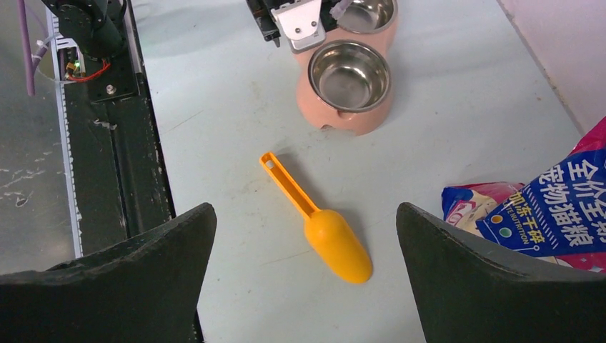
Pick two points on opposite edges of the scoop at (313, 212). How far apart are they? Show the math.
Real size ≈ 22.4 cm
Edges: (272, 153), (362, 282)
Apparent size = √((362 - 272)² + (282 - 153)²) = 157 px
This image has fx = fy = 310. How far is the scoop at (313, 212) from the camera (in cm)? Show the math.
Depth = focal length · real size / apparent size = 310 · 22.4 / 157 = 44.2 cm
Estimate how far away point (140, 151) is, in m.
0.460
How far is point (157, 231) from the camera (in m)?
0.106
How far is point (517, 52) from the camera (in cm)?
59.6
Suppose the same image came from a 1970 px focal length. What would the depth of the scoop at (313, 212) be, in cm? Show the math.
Depth = focal length · real size / apparent size = 1970 · 22.4 / 157 = 281.1 cm
